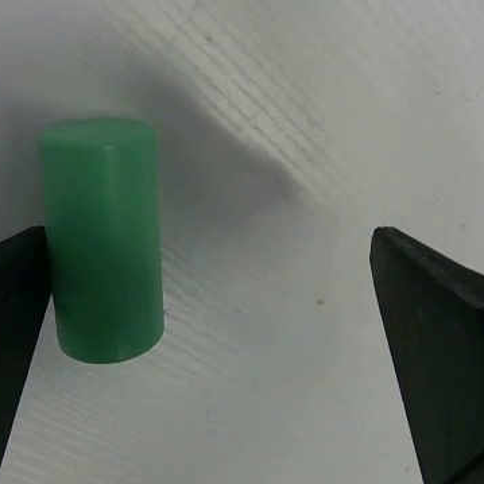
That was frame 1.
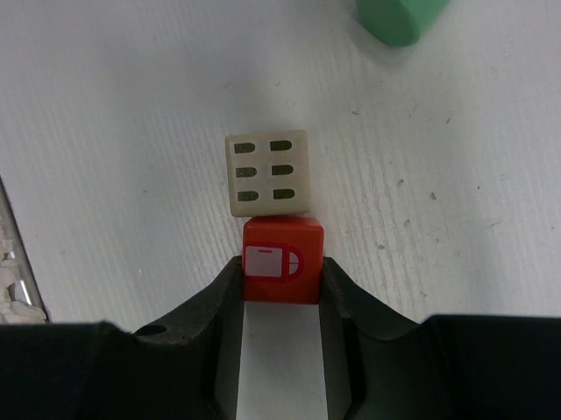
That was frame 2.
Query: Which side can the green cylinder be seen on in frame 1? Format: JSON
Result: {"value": "left"}
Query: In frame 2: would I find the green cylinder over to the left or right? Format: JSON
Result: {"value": "right"}
